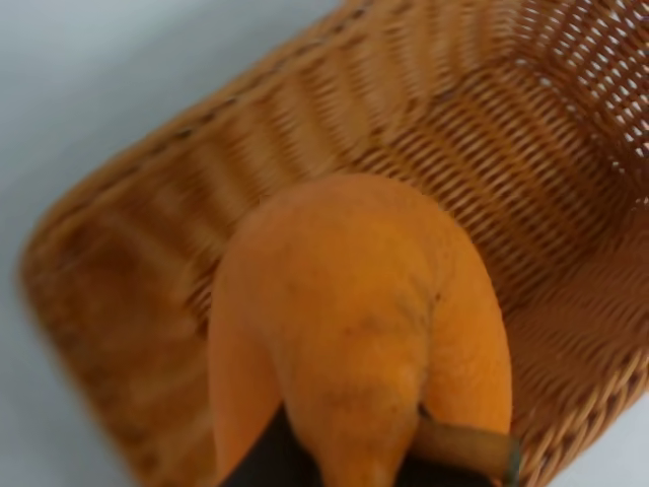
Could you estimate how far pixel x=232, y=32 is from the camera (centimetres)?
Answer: about 35.6 centimetres
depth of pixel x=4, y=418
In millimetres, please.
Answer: about 310 millimetres
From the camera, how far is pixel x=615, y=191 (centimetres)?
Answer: about 32.8 centimetres
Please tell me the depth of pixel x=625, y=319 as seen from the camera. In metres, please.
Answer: about 0.257 metres
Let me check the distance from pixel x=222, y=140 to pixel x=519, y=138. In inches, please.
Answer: about 6.5 inches
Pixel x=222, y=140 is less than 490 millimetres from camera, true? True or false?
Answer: true
